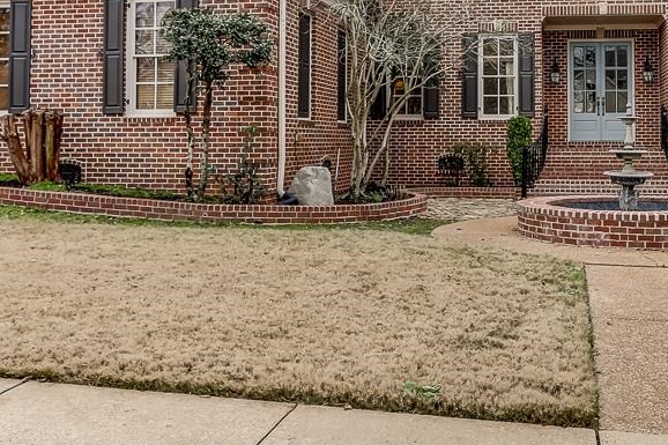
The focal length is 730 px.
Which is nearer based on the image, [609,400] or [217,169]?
[609,400]

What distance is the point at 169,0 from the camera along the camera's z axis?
11492 mm

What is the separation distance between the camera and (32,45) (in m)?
12.1

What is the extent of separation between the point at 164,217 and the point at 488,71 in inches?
298

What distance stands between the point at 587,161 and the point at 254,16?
7.06 m

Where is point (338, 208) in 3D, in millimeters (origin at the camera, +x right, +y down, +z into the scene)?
(109, -219, 10022)

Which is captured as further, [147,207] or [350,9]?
[350,9]

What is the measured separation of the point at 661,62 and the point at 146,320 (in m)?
12.4

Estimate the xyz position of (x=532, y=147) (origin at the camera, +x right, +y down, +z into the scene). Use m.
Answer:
(3.76, -1.41, 13.36)

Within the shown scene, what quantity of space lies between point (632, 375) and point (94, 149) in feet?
31.8

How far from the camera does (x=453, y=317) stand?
5068 mm

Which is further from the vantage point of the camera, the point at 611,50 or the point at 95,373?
the point at 611,50

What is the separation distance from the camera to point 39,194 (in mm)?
10570

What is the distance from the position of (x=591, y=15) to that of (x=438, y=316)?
10.8m

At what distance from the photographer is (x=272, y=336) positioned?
186 inches

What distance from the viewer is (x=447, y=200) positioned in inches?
520

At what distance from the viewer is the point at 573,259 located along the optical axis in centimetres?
724

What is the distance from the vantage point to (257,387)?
389cm

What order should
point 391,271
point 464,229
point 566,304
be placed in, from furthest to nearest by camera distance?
point 464,229, point 391,271, point 566,304

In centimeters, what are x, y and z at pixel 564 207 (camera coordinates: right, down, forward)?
(284, -18, 871)

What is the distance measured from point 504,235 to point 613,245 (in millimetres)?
1398

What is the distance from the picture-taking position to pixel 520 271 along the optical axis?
658 cm

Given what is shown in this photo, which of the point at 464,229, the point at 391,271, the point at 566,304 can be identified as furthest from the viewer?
the point at 464,229
